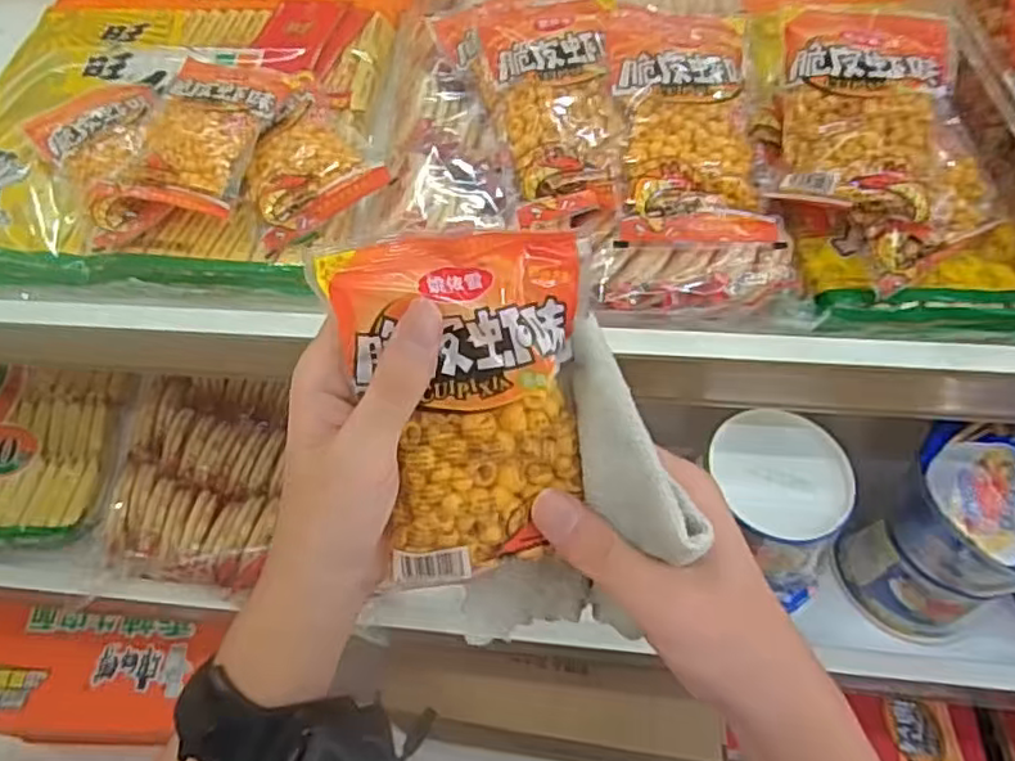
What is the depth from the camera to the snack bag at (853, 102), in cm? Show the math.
Edge pixels: (862, 10), (862, 213)
Actual size parallel to the image plane ≈ 13.8 cm
Apparent size = 213 - 10 = 203 px
Focal length ≈ 750 px
Depth = focal length · actual size / apparent size = 750 · 13.8 / 203 = 51.0 cm
